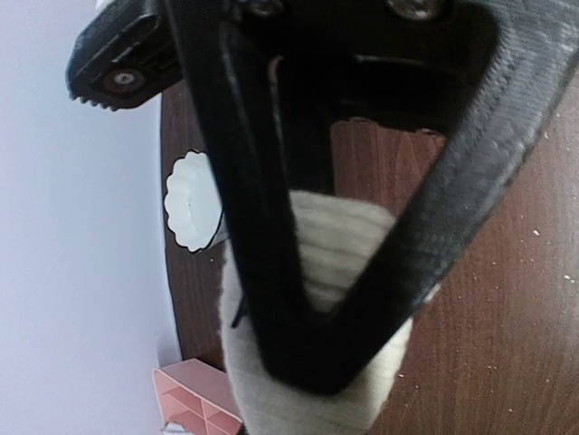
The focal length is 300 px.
Of the point at (x=181, y=391) and the point at (x=376, y=28), the one nearer the lens is the point at (x=376, y=28).
The picture puts the point at (x=86, y=130) at a depth of forty-two centimetres.
The camera sees the point at (x=54, y=158) at a depth of thirty-eight centimetres.
The depth of the point at (x=203, y=421) is forty-four centimetres.
The point at (x=205, y=324) and the point at (x=203, y=421) are eighteen centimetres apart.
From the point at (x=54, y=158) to the point at (x=181, y=391) it is forty-five centimetres.
The z-distance from the camera to the point at (x=59, y=70) is thirty-seven centimetres.
In this image, the depth of the point at (x=205, y=324) is roughly forty-six centimetres.
